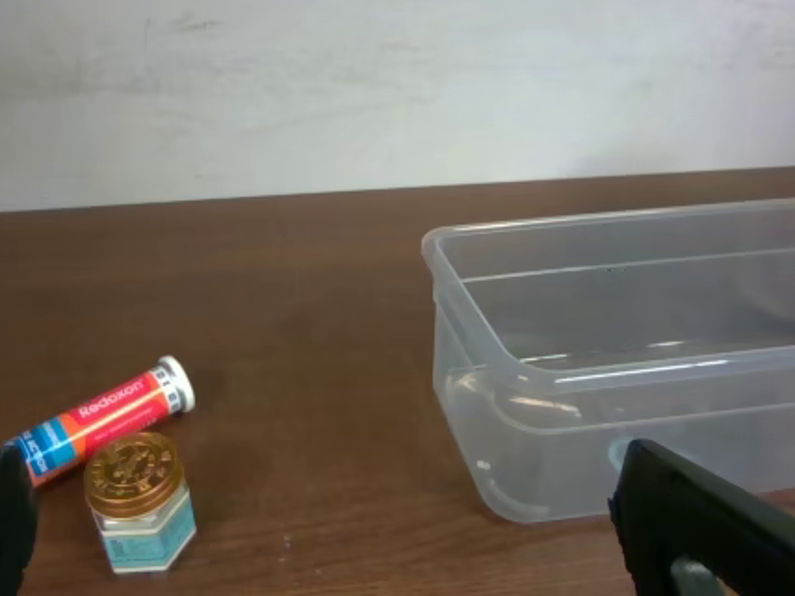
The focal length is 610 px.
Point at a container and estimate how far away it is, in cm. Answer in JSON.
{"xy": [623, 318], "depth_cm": 37.5}
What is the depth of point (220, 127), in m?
0.585
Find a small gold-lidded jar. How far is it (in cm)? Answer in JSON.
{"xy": [136, 491], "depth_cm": 24.3}
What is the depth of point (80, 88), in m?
0.553
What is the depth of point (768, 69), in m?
0.619
